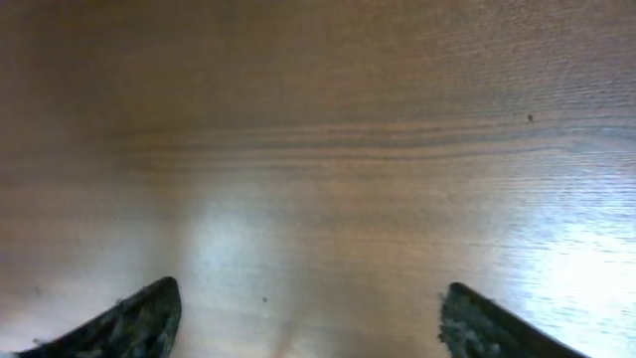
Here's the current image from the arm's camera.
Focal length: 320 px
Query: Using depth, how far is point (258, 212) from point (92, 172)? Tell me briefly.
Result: About 20.8 centimeters, straight-line.
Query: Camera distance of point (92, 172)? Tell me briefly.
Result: 35.8 centimeters.
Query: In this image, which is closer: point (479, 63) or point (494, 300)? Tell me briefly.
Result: Point (479, 63), I think.
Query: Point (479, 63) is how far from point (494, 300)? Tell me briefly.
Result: Best guess: 18.7 centimeters.
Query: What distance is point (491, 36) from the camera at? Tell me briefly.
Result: Depth: 19.1 centimeters.
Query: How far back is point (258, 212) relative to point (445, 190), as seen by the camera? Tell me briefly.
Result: Something like 6.6 centimeters.
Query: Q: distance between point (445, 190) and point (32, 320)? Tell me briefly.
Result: It comes to 72.8 centimeters.
